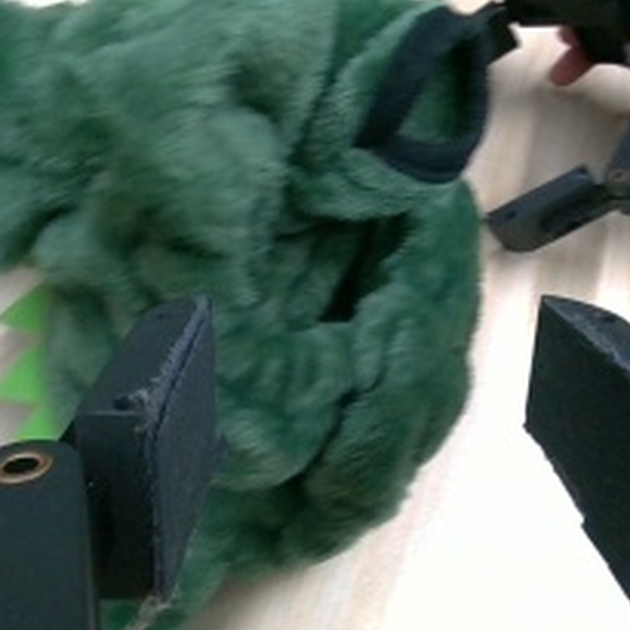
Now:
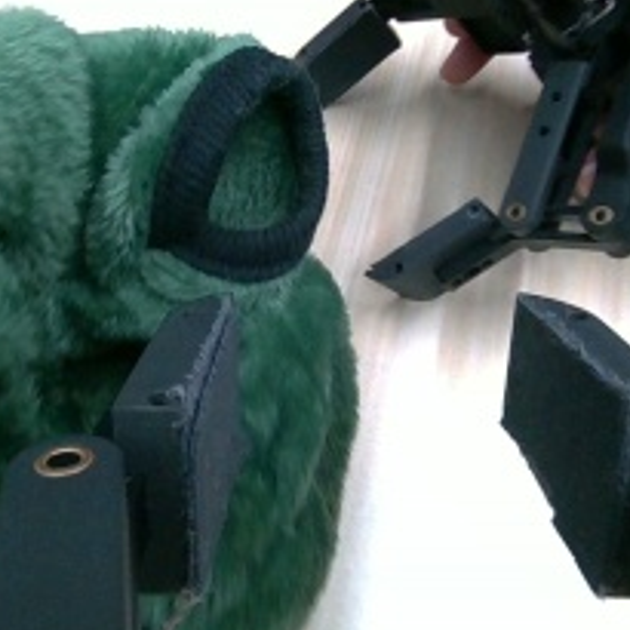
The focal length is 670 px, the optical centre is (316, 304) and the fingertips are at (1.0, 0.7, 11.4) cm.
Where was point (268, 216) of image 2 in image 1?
[439, 138]
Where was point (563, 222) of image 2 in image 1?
out of view
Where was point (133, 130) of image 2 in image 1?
[358, 54]
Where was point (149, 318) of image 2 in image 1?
[347, 197]
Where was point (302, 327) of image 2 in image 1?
[451, 230]
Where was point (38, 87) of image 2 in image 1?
[311, 8]
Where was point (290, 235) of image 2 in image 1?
[456, 152]
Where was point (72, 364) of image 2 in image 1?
[277, 235]
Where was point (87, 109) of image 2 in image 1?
[335, 31]
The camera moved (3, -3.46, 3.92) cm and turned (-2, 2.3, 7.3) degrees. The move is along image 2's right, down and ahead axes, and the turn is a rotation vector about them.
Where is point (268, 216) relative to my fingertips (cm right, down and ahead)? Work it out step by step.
In image 1: (439, 138)
Lens distortion: small
With the camera's turn undone = (439, 138) rotated by (2, -2.3, -7.3) degrees = (389, 101)
Shift in x = 389 − 268 = 121 px
Pixels from centre = 389 − 316 = 73 px
Depth = (focal length × move right − pixels from centre × move ahead) ÷ shift = (670 × 3 − 73 × 3.92) ÷ 121 = (2010 − 286.16) ÷ 121 = 1723.84 ÷ 121 = 14.2 cm
Right of the camera = (x − centre x) × depth ÷ focal length = (268 − 316) × 14.2 ÷ 670 = -1.0 cm
Down from the camera = (y − centre y) × depth ÷ focal length = (216 − 304) × 14.2 ÷ 670 = -1.9 cm
Offset = (right, down, depth) − fingertips = (-1.0, -1.9, 14.2) − (1.0, 0.7, 11.4) = (-2.0, -2.6, 2.8) cm
Between the fingers? no
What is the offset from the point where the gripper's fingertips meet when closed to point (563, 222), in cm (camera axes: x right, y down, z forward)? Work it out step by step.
In image 1: out of view, so can't triangulate
Depth ≈ 17.7 cm
Right of the camera = (x − centre x) × depth ÷ focal length = (563 − 316) × 17.7 ÷ 670 = 6.5 cm
Down from the camera = (y − centre y) × depth ÷ focal length = (222 − 304) × 17.7 ÷ 670 = -2.2 cm
Offset = (right, down, depth) − fingertips = (6.5, -2.2, 17.7) − (1.0, 0.7, 11.4) = (5.5, -2.9, 6.3) cm
Between the fingers? no
